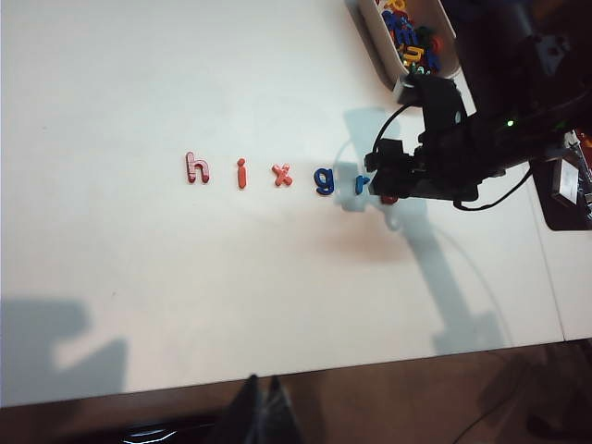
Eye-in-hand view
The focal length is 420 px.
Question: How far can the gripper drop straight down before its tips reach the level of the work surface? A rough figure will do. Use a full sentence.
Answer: To bring its tips level with the work surface, the hand must descend 311 millimetres.

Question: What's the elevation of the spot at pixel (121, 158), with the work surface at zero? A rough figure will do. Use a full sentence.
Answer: The spot at pixel (121, 158) is 0 millimetres above the work surface.

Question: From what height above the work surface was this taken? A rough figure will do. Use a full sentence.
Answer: The lens's height over the work surface is 408 millimetres.

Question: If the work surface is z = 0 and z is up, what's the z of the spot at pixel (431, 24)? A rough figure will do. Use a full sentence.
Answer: Measured up from the work surface, the spot at pixel (431, 24) is at 35 millimetres.

